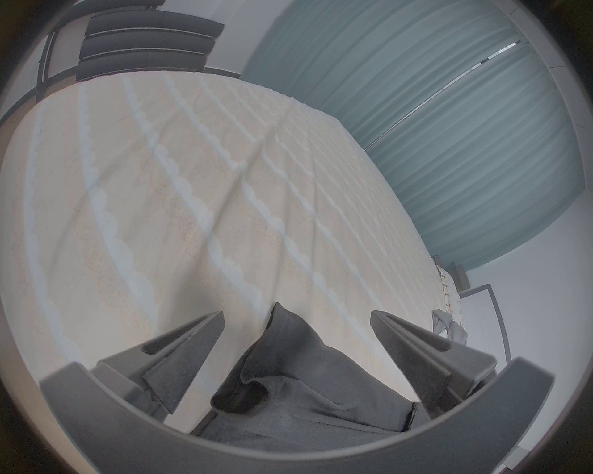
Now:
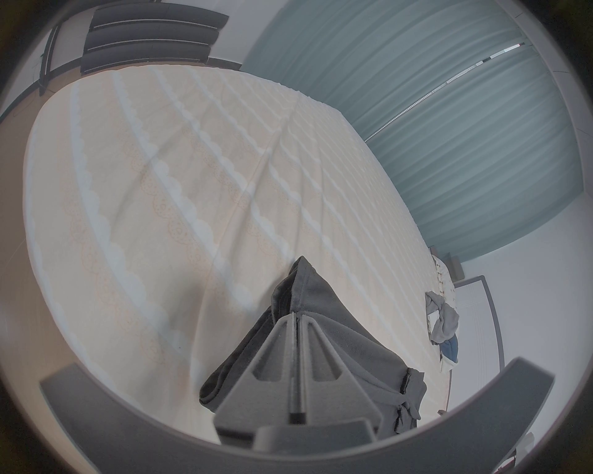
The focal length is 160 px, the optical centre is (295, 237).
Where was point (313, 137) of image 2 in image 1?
[307, 146]
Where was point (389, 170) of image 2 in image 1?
[390, 179]
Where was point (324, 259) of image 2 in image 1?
[314, 305]
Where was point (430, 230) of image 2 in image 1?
[434, 239]
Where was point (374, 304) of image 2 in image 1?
[377, 346]
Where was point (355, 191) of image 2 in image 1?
[355, 207]
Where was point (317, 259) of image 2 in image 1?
[305, 308]
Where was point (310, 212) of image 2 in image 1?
[298, 243]
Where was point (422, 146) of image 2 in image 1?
[424, 153]
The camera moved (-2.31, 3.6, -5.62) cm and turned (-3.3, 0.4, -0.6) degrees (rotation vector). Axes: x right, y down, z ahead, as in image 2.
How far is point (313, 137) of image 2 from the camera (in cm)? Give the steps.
In image 1: (307, 146)
Lens distortion: too large to triangulate
Estimated depth ≈ 40.2 cm
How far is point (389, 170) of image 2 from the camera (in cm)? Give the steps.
In image 1: (390, 179)
Lens distortion: too large to triangulate
Estimated depth ≈ 130.3 cm
